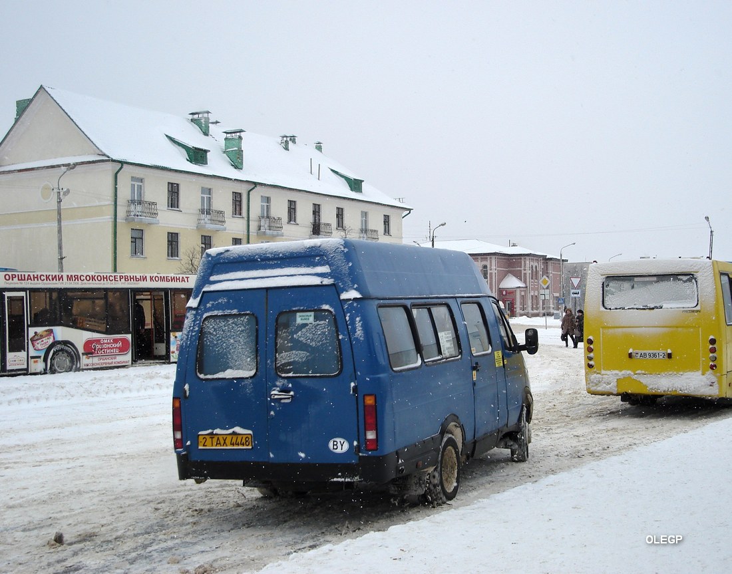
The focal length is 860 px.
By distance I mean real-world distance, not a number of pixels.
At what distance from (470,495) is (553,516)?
161cm

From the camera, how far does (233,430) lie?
763cm

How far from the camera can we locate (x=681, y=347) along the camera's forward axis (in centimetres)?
1482

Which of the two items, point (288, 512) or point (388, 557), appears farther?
point (288, 512)

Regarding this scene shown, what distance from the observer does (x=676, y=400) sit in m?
18.6

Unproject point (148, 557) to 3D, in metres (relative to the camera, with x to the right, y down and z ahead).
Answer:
(-1.69, 2.10, 6.71)

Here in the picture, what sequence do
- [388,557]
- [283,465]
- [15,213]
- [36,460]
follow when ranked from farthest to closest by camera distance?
1. [15,213]
2. [36,460]
3. [283,465]
4. [388,557]

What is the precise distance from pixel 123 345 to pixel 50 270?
2525 centimetres

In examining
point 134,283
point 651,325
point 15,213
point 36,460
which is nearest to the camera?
point 36,460

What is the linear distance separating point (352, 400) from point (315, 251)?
1.33 m

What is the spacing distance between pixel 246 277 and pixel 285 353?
799mm

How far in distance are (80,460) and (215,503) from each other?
3.48 m

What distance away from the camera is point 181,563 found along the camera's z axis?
654 cm

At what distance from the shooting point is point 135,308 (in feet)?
92.7

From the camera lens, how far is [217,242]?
2169 inches

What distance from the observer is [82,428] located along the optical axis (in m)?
14.8

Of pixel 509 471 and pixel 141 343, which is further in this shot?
pixel 141 343

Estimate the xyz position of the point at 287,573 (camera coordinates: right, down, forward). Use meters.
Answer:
(-0.52, 1.90, 5.74)

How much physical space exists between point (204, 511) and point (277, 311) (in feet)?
7.18

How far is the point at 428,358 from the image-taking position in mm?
8203

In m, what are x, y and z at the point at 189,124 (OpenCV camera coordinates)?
(-12.08, -11.19, 59.34)

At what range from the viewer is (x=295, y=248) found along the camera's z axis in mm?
7652

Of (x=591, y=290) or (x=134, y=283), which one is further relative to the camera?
(x=134, y=283)
